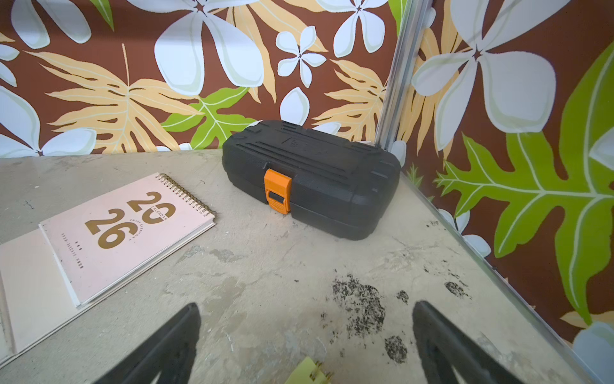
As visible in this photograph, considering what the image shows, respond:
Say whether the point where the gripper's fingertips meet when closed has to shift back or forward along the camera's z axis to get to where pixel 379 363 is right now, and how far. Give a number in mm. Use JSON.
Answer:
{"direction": "forward", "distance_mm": 79}

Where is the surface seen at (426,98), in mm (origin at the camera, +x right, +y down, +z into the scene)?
(228, -162, 403)

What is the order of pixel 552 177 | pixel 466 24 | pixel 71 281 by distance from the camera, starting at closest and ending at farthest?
pixel 71 281
pixel 552 177
pixel 466 24

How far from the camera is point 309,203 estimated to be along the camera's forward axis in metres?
0.252

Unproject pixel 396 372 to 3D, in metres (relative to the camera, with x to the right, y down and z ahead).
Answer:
(0.072, 0.134, 0.170)

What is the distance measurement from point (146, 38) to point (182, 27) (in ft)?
0.201

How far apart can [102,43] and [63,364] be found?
0.425 meters

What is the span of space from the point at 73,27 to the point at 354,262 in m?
0.534

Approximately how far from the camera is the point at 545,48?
22.5 centimetres

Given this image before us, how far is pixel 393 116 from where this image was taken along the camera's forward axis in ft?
1.597

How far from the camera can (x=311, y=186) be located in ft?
0.806

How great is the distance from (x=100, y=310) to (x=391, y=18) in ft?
1.871

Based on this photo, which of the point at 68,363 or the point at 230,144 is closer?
the point at 68,363

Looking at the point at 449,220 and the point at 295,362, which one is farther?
the point at 449,220

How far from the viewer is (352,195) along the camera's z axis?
0.232m

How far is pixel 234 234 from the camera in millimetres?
272

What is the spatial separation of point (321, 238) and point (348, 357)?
0.395 feet

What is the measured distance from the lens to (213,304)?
204 millimetres

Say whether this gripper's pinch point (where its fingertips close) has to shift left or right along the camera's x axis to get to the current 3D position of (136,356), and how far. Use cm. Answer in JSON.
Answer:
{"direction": "left", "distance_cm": 5.2}

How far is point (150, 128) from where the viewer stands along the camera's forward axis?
438 millimetres

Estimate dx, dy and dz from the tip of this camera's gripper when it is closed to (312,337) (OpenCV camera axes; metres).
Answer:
(0.005, 0.067, 0.091)

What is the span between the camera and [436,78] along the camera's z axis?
0.376 metres

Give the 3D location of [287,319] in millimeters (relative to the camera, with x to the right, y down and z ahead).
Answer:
(-17, 109, 196)

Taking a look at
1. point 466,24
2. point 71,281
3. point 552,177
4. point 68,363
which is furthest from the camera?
point 466,24

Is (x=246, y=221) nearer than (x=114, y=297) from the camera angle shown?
No

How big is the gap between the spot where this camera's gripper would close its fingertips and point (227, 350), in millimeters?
126

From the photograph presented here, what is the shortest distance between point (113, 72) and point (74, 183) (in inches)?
7.46
